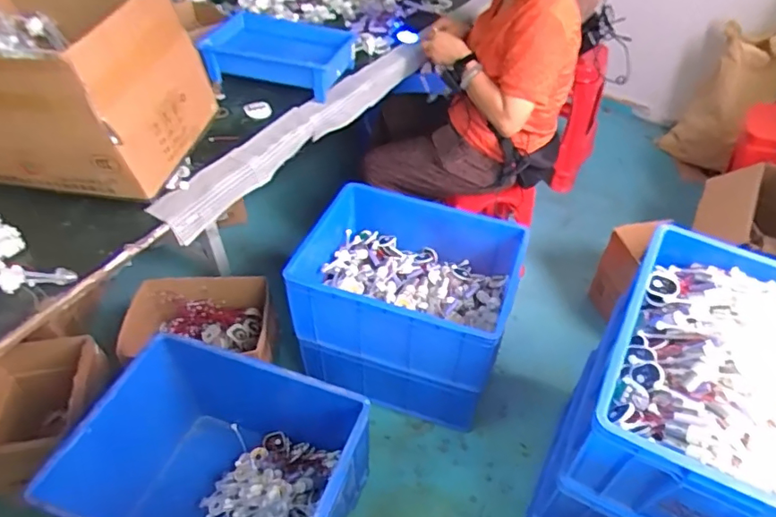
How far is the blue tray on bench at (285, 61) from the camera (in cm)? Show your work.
Endpoints: (196, 41), (352, 68)
True size ≈ 37.7 cm
Apparent size = √((352 - 196)² + (68 - 41)²) = 158 px
Focal length ≈ 530 px
Distance = focal length × true size / apparent size = 530 × 37.7 / 158 = 126.5 cm
